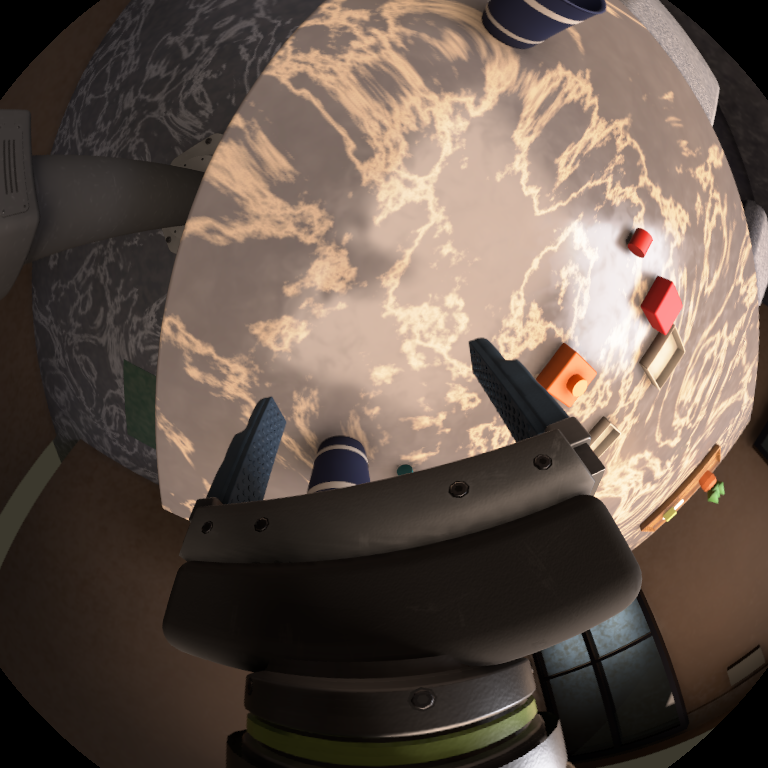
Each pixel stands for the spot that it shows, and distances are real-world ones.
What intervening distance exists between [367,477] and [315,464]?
62mm

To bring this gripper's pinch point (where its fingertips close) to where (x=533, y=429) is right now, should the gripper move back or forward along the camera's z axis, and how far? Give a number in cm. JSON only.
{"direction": "back", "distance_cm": 7.1}

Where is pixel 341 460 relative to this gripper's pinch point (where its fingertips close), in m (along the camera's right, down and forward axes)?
(-0.040, 0.084, 0.153)

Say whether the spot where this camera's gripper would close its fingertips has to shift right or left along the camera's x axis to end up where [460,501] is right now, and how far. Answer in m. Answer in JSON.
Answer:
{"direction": "right", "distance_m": 0.024}

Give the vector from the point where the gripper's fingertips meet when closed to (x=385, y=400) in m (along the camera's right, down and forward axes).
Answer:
(0.009, 0.019, 0.172)

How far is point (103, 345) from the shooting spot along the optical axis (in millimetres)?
925

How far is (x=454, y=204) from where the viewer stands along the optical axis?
0.220 m

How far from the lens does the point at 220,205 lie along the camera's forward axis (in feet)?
0.655

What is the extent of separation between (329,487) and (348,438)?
0.084 metres

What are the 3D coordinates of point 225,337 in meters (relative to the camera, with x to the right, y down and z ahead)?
(-0.167, -0.049, 0.269)

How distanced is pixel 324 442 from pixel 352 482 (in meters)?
0.079

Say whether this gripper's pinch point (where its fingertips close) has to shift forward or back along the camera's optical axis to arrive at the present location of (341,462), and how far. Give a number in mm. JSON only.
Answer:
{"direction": "forward", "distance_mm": 150}

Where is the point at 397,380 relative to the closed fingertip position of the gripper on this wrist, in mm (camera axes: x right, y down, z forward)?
(22, -4, 159)

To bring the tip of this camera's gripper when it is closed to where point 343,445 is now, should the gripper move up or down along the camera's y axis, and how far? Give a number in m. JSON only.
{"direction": "down", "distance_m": 0.072}

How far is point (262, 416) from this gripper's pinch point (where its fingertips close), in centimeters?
6.0

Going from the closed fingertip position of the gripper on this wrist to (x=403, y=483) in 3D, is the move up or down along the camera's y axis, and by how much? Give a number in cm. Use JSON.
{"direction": "down", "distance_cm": 2.4}

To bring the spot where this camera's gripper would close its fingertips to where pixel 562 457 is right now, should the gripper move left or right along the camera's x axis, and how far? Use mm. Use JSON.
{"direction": "right", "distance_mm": 49}

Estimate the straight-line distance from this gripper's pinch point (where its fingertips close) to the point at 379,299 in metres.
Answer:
0.136

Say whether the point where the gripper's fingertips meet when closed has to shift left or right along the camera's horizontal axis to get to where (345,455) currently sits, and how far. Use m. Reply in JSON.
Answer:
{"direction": "left", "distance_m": 0.036}

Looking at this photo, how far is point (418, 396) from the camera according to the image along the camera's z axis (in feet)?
1.071
